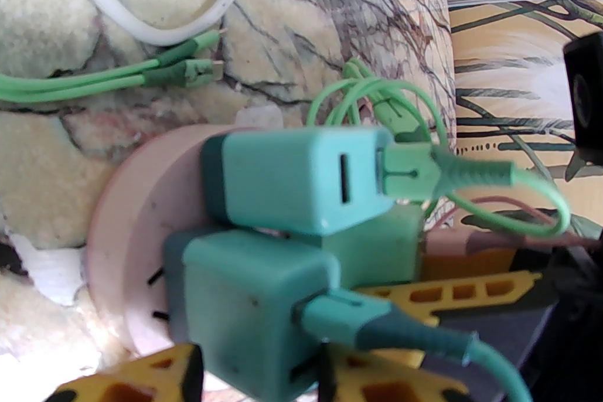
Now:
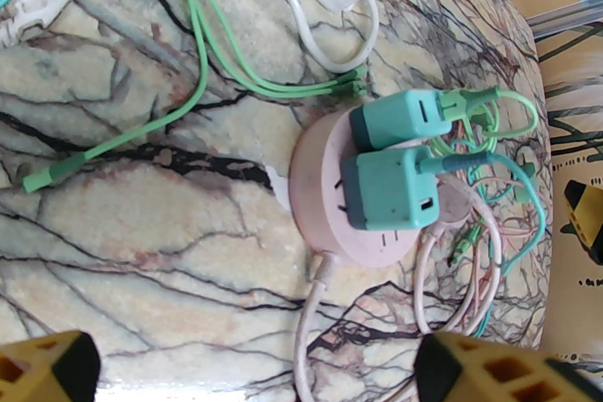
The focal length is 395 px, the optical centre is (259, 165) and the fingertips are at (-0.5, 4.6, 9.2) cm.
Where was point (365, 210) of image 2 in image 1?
[191, 338]
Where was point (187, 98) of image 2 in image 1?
out of view
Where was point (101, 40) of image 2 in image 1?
out of view
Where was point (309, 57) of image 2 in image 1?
[107, 20]
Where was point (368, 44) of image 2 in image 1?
out of view
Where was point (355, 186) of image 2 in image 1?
[180, 297]
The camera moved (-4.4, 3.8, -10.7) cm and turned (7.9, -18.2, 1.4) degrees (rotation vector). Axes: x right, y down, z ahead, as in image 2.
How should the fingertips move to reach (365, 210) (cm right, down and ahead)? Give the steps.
Match in image 1: (191, 338)
Lens distortion: small
With the camera's turn undone = (191, 338) rotated by (-7.9, 18.2, -1.4) degrees = (323, 408)
Parallax in y = 408 - 210 = 198 px
Pixels from centre = 408 - 165 = 243 px
Depth = (focal length * move down - pixels from centre * move ahead) / parallax = (395 * 3.8 - 243 * (-10.7)) / 198 = (1501 - (-2600.1)) / 198 = 4101.1 / 198 = 20.7 cm
Right of the camera ≈ 5.7 cm
Down from the camera ≈ 2.4 cm
Offset = (right, down, depth) - fingertips = (5.7, 2.4, 20.7) - (-0.5, 4.6, 9.2) = (6.2, -2.2, 11.5) cm
Between the fingers? no
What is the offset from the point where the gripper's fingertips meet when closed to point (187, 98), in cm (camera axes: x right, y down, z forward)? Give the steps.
Match in image 1: out of view, so can't triangulate
Depth by eye ≈ 20.0 cm
Right of the camera = (x - centre x) * depth / focal length = (187 - 259) * 20.0 / 395 = -3.6 cm
Down from the camera = (y - centre y) * depth / focal length = (98 - 165) * 20.0 / 395 = -3.4 cm
Offset = (right, down, depth) - fingertips = (-3.6, -3.4, 20.0) - (-0.5, 4.6, 9.2) = (-3.1, -8.0, 10.8) cm
Between the fingers? no
